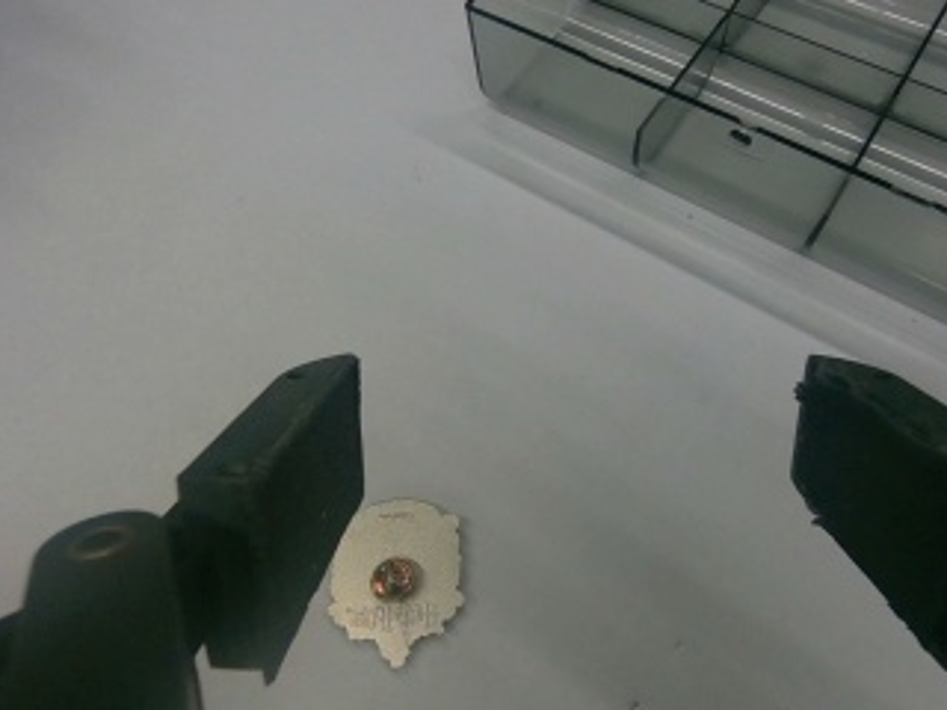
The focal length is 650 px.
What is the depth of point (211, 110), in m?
0.241
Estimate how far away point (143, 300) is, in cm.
20.8
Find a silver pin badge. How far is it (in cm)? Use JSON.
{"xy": [398, 604], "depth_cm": 16.4}
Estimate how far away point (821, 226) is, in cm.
18.1
